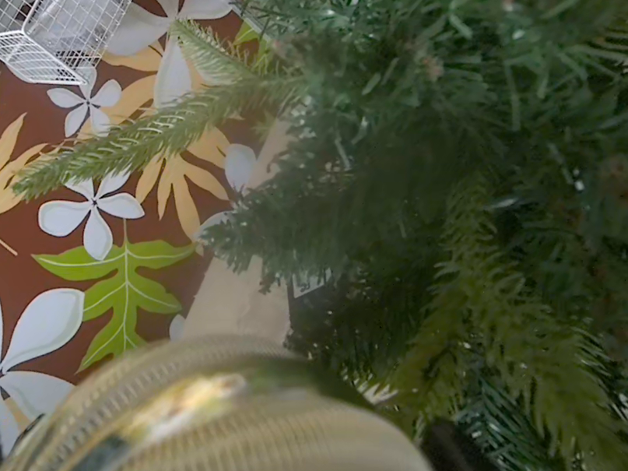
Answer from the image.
**distance camera point [478, 469]
In centimetres, please.**
Approx. 9.0 cm.

**Assess if point [468, 12] is at a larger distance from the camera than point [27, 139].**
No.

**Can you tell how far point [37, 26] is from the camera? In centimetres, please.**
Approx. 42.5 cm.

**Depth estimate for point [572, 435], please. In centimetres, please.**
Approx. 14.6 cm.

**Point [419, 178] and point [102, 20]: which is further from the camera?**
Point [102, 20].

**how far between point [478, 469] and point [468, 12]
In centimetres, please.**
Approx. 8.4 cm.

